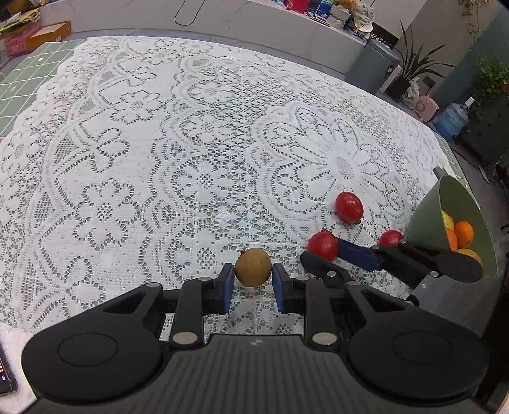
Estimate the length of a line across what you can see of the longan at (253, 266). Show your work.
Physical size ≈ 2.6 cm
Opposite edges: (253, 248), (253, 287)
Apparent size = 287 − 248 = 39 px
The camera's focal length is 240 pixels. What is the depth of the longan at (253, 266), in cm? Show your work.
Depth = focal length × physical size ÷ apparent size = 240 × 2.6 ÷ 39 = 16.0 cm
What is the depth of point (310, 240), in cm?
20.8
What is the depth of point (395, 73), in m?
1.395
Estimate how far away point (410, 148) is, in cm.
40.5
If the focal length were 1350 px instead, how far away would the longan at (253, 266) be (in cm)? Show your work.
Depth = focal length × physical size ÷ apparent size = 1350 × 2.6 ÷ 39 = 90.0 cm
